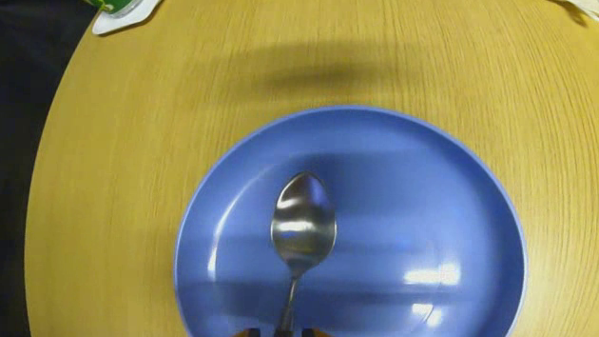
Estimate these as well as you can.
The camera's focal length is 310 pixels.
Estimate, in the real 3D scene, the distance from the desk located at (122,239) to the blue plate located at (425,182). Use centimetres.
25.0 centimeters
Given pixel (197,83) and pixel (510,148), return the one farther from the camera.
Pixel (197,83)
Which is closest to the camera between the desk located at (122,239) and the spoon located at (301,227)?
The spoon
